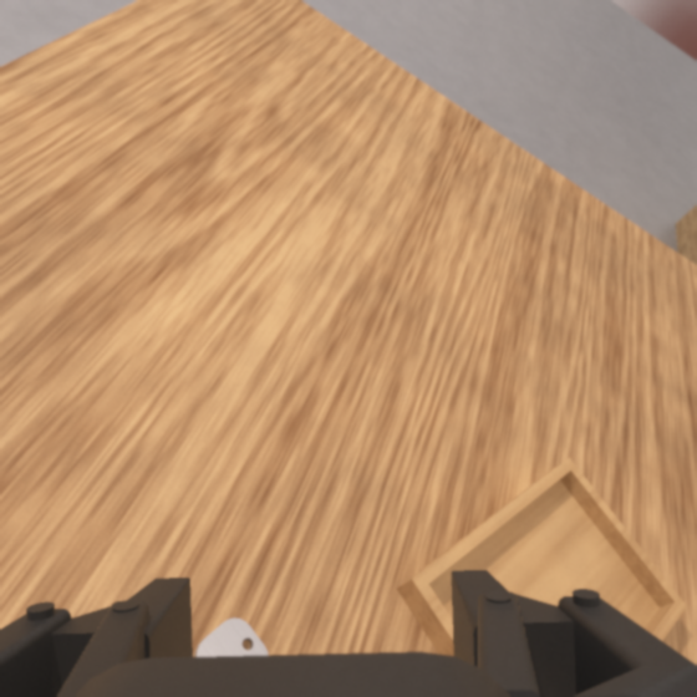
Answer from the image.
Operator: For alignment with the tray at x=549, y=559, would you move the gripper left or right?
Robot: Right
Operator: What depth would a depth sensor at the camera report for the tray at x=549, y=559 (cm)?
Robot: 30.1 centimetres
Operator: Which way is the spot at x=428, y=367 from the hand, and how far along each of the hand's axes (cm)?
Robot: Right: 4.4 centimetres / up: 4.9 centimetres / forward: 21.0 centimetres
